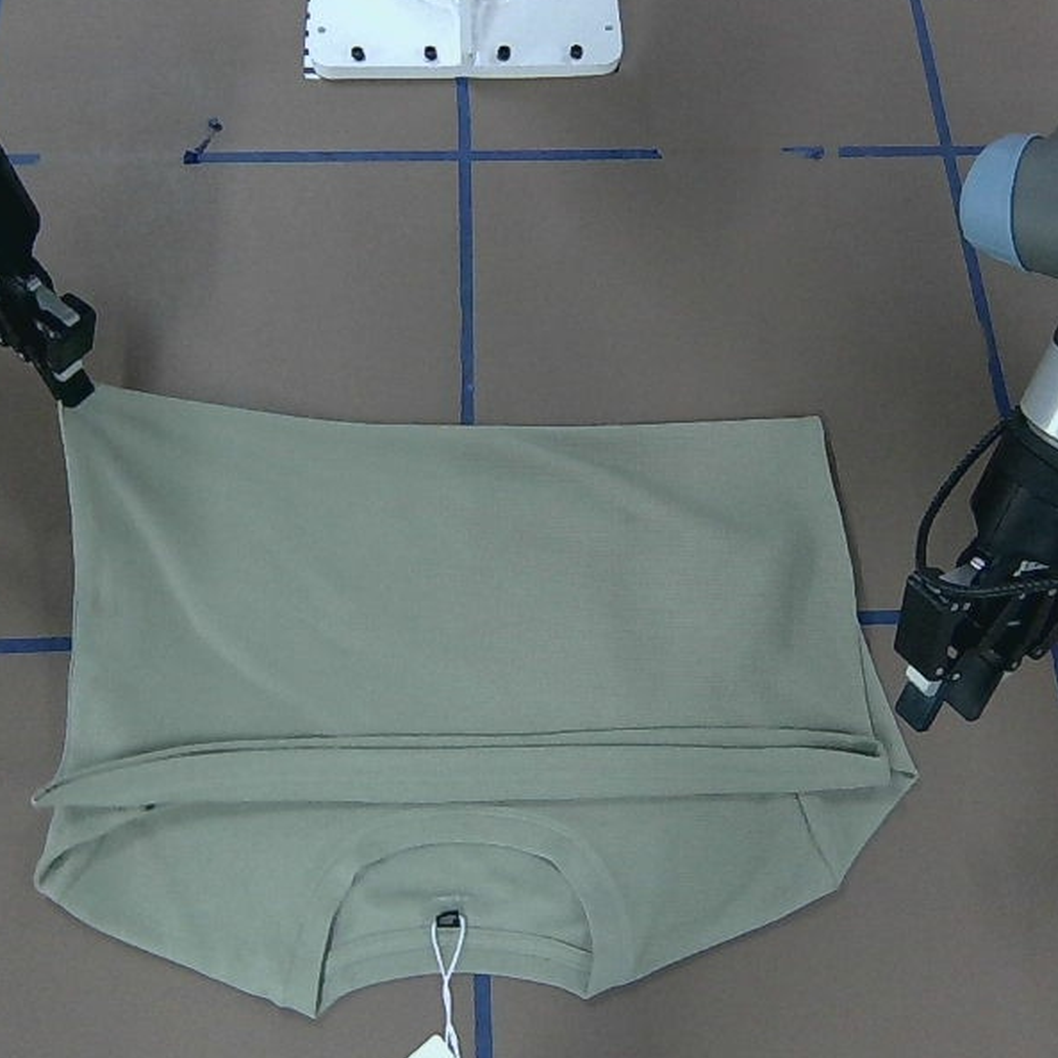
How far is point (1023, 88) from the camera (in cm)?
105.8
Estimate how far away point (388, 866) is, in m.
0.759
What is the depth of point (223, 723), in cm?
79.0
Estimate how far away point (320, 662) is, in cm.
80.0
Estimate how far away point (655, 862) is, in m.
0.771
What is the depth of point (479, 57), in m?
1.016
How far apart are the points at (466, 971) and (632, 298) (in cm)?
49.3
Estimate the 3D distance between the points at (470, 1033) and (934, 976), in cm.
28.4
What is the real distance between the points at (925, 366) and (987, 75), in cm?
30.7
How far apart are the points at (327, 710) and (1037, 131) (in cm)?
75.2
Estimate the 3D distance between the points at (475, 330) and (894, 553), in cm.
34.7
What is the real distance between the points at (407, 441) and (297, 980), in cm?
35.8
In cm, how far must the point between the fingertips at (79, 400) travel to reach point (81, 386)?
2.2
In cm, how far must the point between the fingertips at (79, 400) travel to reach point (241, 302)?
16.1
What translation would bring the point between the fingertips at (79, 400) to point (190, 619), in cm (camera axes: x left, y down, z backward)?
-7.6, 14.4, 0.9
